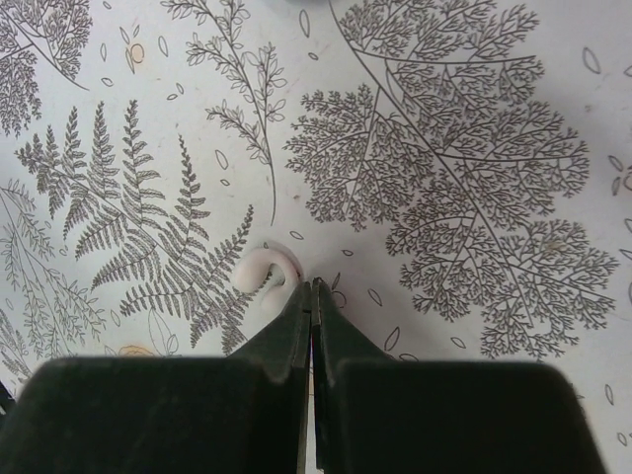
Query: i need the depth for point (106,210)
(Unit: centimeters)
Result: That's 18.8 cm.
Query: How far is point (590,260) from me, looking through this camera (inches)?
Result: The camera is 4.6 in from point (590,260).
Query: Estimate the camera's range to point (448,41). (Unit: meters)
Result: Point (448,41) sits about 0.117 m away.
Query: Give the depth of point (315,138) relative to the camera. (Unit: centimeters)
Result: Around 14.0 cm.
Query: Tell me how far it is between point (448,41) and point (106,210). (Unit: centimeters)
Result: Looks like 16.6 cm.
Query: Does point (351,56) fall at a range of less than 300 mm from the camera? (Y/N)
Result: Y
